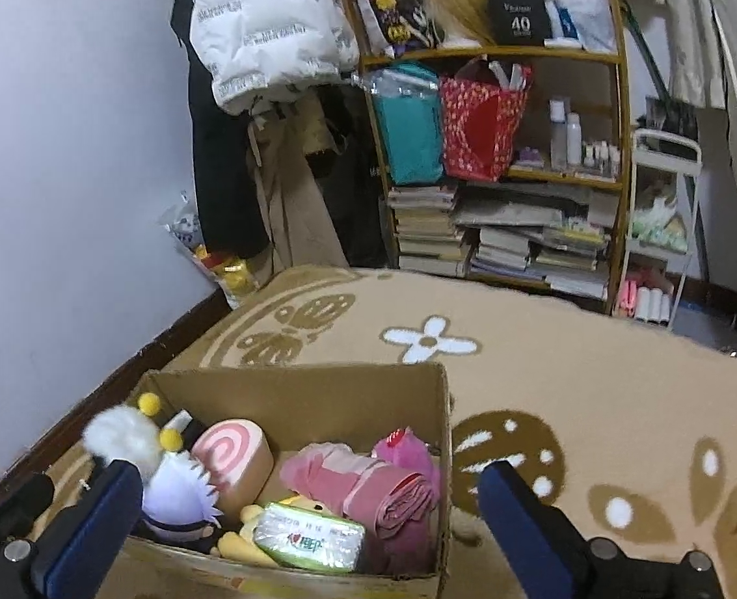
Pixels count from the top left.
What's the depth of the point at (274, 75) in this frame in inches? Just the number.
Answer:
28.7
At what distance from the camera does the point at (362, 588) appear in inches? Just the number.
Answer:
6.6
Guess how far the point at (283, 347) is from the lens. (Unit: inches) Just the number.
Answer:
19.6
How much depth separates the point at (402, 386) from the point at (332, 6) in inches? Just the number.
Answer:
19.8
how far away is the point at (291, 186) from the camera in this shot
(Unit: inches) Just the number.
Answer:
44.0
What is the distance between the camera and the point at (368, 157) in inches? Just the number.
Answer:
48.3
